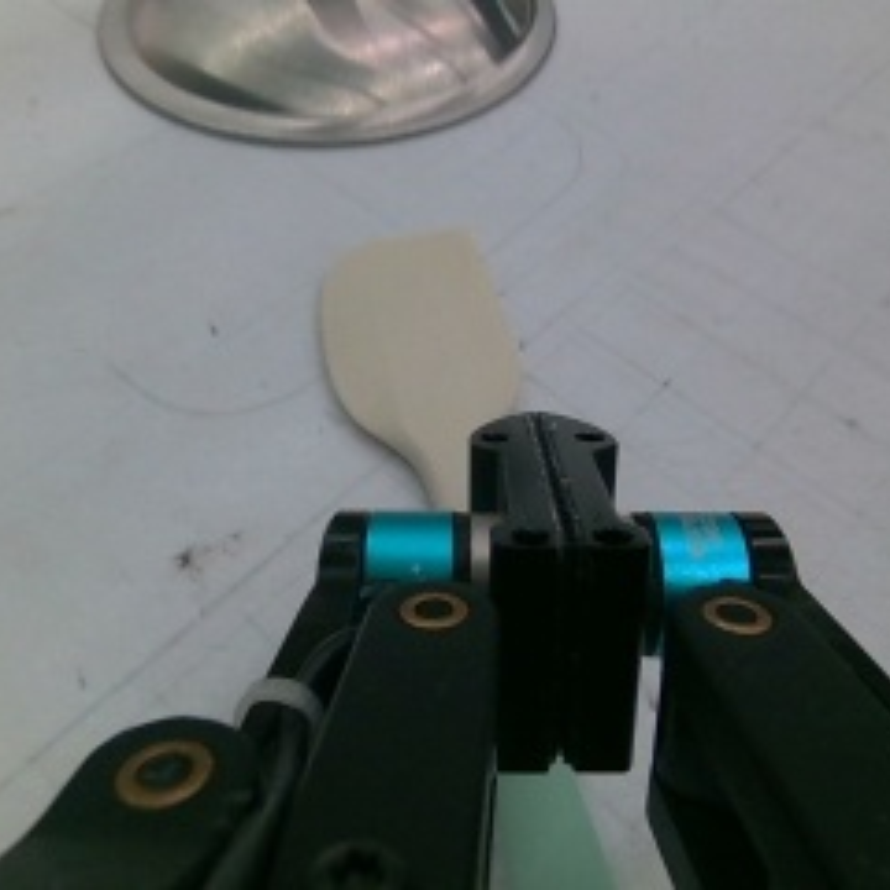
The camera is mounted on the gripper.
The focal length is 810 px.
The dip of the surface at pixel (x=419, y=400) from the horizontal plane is 0 deg.
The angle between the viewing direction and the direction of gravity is 35 deg.
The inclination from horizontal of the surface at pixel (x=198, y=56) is 5 deg.
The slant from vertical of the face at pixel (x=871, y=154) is 90 deg.
